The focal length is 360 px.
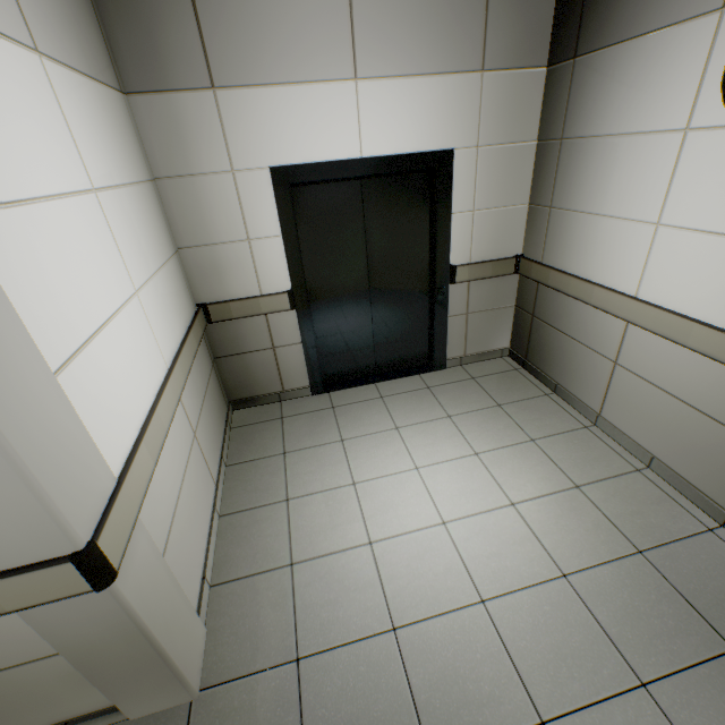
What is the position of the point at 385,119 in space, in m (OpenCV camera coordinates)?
(0.18, -1.87, 2.79)

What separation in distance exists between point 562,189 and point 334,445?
2828mm

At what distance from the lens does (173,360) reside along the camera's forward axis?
2219 millimetres

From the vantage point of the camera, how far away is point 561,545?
2.19m

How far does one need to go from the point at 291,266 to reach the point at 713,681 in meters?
3.46

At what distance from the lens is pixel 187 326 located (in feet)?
9.00

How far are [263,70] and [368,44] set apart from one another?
764mm

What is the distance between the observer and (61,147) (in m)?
1.49

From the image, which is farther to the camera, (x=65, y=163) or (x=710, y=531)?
(x=710, y=531)

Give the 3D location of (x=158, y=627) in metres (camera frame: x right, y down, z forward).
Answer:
(-0.83, 1.07, 1.47)

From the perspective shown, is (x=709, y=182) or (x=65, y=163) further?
(x=709, y=182)

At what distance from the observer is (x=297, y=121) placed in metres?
2.67

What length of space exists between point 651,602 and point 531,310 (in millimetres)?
2471

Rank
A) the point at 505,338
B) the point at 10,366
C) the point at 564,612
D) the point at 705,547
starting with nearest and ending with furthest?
1. the point at 10,366
2. the point at 564,612
3. the point at 705,547
4. the point at 505,338

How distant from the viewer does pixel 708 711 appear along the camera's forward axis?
5.00 feet

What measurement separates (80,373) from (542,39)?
3.77 metres

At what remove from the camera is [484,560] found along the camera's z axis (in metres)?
2.15

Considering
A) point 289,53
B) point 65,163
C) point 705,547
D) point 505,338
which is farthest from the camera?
point 505,338

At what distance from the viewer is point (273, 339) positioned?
11.2 ft

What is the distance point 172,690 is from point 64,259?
6.20ft

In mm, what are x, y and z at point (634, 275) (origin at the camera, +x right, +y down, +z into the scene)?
(1858, -591, 2473)

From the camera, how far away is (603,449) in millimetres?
2824

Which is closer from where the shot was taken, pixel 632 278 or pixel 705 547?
pixel 705 547
